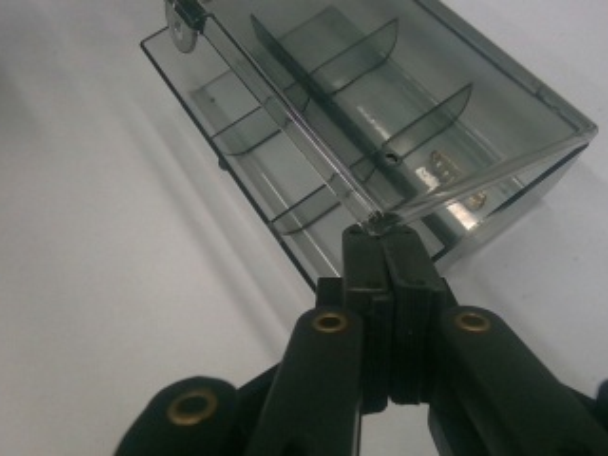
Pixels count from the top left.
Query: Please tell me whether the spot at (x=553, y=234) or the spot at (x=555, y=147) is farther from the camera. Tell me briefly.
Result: the spot at (x=553, y=234)
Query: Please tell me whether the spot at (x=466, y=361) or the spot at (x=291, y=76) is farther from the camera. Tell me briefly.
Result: the spot at (x=291, y=76)
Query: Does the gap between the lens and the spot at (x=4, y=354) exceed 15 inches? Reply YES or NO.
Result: NO
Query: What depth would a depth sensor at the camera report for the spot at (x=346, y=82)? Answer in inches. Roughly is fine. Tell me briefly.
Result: Looks like 9 inches.
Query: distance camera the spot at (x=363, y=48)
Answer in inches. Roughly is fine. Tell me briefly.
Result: It's roughly 9 inches from the lens.
